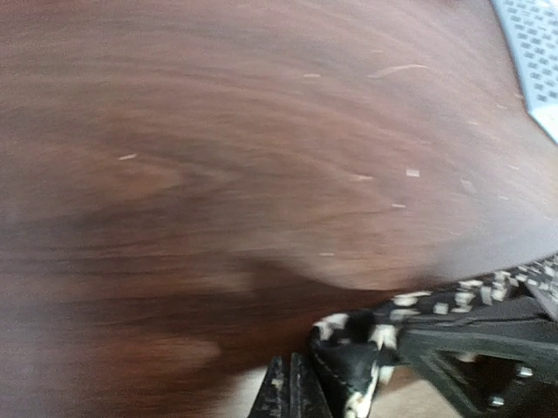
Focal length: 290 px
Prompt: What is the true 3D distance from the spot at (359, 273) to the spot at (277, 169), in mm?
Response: About 57 mm

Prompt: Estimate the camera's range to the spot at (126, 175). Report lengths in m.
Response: About 0.086 m

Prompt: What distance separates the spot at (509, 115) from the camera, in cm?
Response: About 22.1 cm

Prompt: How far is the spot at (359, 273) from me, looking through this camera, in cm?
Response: About 12.4 cm

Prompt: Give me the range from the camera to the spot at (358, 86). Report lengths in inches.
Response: About 5.1 in

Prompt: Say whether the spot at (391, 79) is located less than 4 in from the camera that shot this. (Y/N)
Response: N

